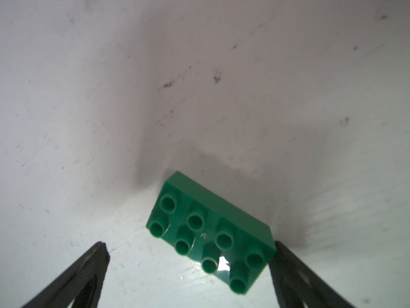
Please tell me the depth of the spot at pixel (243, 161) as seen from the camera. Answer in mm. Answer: 102 millimetres
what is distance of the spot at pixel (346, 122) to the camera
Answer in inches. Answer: 4 inches
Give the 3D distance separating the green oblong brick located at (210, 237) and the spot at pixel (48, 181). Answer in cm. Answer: 14 centimetres
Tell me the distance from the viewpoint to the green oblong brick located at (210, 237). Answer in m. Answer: 0.09 metres
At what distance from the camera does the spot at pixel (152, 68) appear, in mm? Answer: 102 millimetres
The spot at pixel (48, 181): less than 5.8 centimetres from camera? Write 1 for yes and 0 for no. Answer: 0
